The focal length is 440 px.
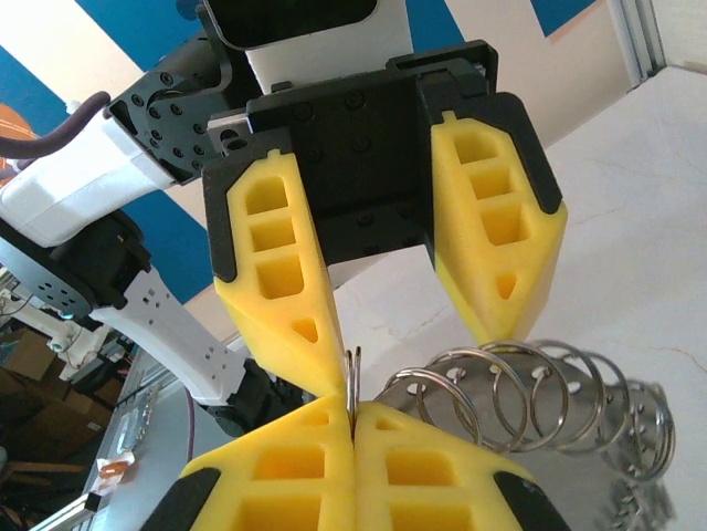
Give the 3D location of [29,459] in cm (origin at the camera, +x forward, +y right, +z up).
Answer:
(276.1, -206.8, -124.5)

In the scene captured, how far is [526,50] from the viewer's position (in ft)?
2.247

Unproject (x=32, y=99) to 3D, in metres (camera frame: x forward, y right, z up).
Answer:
(0.635, -0.471, 0.246)

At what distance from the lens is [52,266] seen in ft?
1.181

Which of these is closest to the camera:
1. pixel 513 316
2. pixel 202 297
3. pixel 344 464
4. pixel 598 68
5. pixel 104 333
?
pixel 344 464

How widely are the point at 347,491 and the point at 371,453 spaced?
0.035 ft

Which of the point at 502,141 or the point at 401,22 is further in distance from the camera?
the point at 401,22

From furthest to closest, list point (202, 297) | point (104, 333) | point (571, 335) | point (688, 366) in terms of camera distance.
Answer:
point (104, 333), point (202, 297), point (571, 335), point (688, 366)

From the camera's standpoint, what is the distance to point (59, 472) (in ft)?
8.543

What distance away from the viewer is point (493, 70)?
0.485 feet

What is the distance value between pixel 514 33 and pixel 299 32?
669 millimetres

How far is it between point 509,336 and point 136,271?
418mm

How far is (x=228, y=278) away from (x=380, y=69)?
8.9cm

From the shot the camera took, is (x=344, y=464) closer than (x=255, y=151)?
Yes

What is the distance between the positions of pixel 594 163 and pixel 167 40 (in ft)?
2.097

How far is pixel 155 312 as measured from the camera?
0.450 meters

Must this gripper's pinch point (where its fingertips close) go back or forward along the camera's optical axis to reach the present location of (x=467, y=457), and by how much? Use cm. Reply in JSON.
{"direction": "back", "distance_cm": 2.6}

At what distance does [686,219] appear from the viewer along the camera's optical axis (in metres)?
0.479

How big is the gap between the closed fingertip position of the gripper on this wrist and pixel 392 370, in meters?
0.515

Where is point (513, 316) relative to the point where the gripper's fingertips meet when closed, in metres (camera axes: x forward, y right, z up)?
(0.002, 0.034, 0.022)

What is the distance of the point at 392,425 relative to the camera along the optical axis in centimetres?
8.0

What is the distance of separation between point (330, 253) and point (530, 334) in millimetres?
406

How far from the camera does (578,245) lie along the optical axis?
21.48 inches

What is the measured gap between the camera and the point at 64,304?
393 mm

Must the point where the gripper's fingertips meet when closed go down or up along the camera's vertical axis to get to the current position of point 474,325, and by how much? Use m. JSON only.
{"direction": "up", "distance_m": 0.018}

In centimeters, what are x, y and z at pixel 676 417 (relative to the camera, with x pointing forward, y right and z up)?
(36.7, 27.8, -13.0)

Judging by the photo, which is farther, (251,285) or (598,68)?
(598,68)
